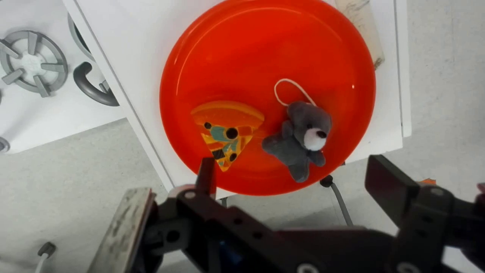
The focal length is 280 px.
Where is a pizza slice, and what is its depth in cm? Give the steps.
Location: (227, 125)
Endpoints: (205, 142), (258, 111)
Size in the image = sqrt((258 - 205)^2 + (142 - 111)^2) = 61 px
Actual size: about 5.7 cm
Depth = focal length * actual size / size in the image = 280 * 5.7 / 61 = 26.2 cm
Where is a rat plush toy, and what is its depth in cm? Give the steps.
Location: (294, 146)
Endpoints: (280, 161), (327, 113)
Size in the image = sqrt((327 - 280)^2 + (161 - 113)^2) = 67 px
Actual size: about 5.8 cm
Depth = focal length * actual size / size in the image = 280 * 5.8 / 67 = 24.2 cm
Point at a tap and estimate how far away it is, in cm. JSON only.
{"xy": [91, 91], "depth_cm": 46.9}
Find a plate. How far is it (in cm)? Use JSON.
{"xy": [261, 53], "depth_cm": 23.6}
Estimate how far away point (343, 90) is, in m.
0.247
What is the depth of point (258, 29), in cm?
22.6
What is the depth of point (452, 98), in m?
1.096
